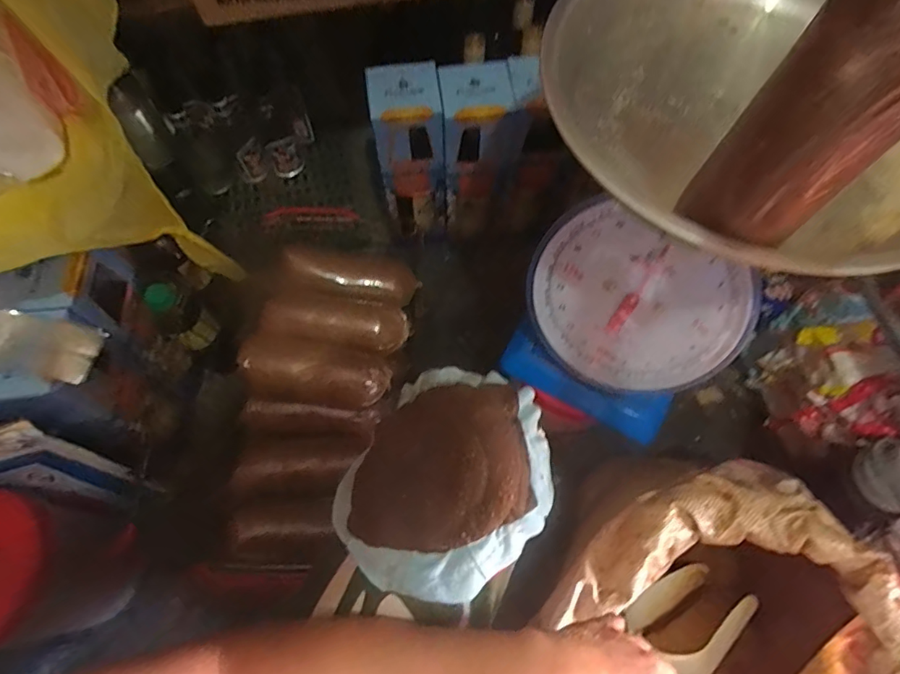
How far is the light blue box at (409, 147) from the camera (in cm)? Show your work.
Edges: (399, 64), (421, 235)
Real size ≈ 27.0 cm
Size in pixels = √((421 − 399)² + (235 − 64)²) = 172 px
Focal length ≈ 500 px
Depth = focal length × real size / size in pixels = 500 × 27.0 / 172 = 78.5 cm
